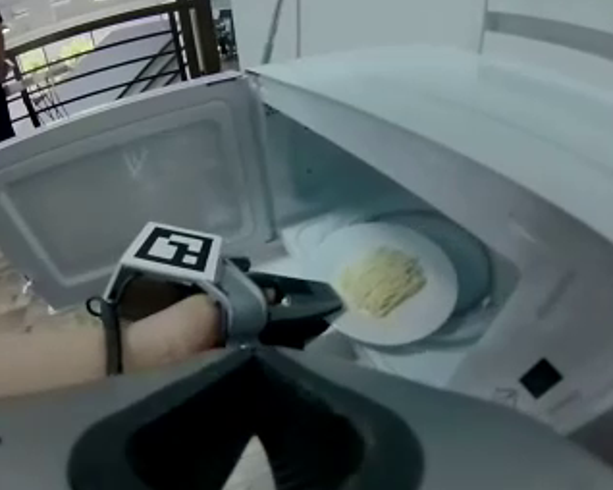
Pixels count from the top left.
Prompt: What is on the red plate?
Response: The plate is white, not red, and it holds a pile of pale yellow, noodle-like food.

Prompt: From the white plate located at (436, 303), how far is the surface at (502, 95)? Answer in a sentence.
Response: The vector from the white plate located at (436, 303) to the surface at (502, 95) has a length of 19.9 centimeters.

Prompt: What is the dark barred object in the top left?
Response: It is a railing.

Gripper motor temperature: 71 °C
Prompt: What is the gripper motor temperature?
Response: 71 °C

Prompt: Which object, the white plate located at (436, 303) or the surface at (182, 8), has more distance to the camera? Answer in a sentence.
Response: Out of the white plate located at (436, 303) and the surface at (182, 8), the one further from the camera is the surface at (182, 8).

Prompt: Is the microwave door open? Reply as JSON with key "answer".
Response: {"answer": "yes"}

